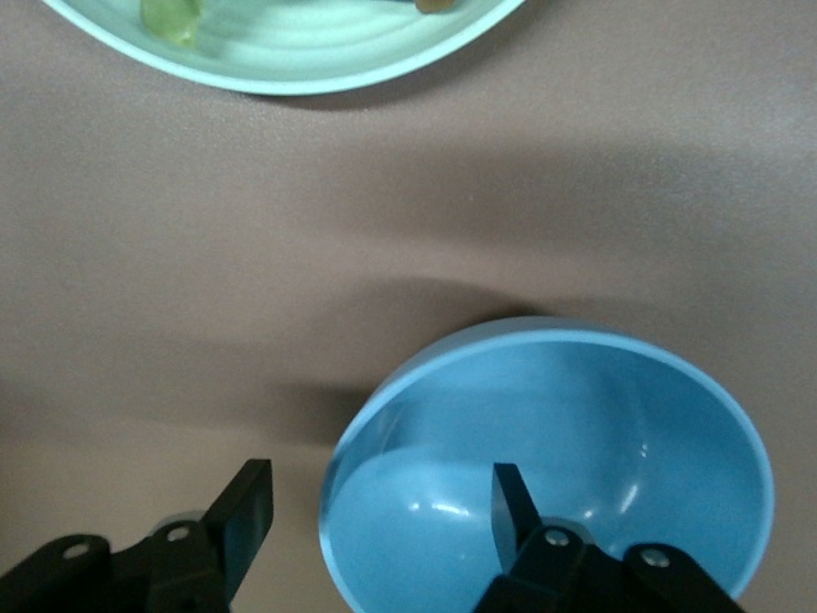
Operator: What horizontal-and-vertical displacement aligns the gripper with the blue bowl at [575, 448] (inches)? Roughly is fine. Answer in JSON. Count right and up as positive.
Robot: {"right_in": 3, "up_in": 0}
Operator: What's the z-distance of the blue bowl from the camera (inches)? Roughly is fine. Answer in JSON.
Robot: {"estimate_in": 8}
